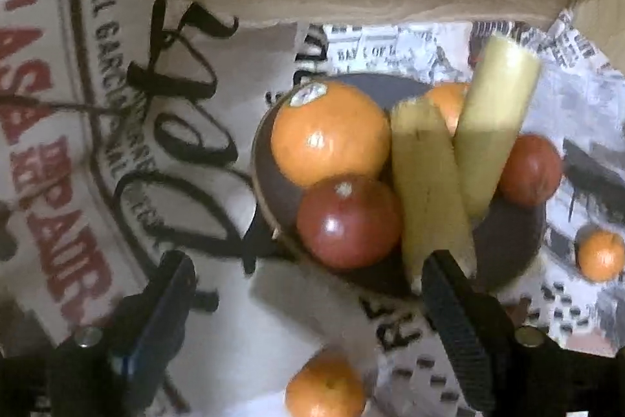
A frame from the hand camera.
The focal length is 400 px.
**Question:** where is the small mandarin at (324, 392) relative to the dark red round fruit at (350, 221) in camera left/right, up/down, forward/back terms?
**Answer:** 12mm left, 67mm down, 33mm back

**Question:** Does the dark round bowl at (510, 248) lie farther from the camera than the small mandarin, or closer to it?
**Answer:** farther

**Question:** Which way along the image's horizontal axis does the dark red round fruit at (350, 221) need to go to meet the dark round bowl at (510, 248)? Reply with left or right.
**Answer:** right

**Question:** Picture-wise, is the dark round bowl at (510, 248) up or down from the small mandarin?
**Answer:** up

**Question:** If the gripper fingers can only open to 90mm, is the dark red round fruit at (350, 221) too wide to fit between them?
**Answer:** no

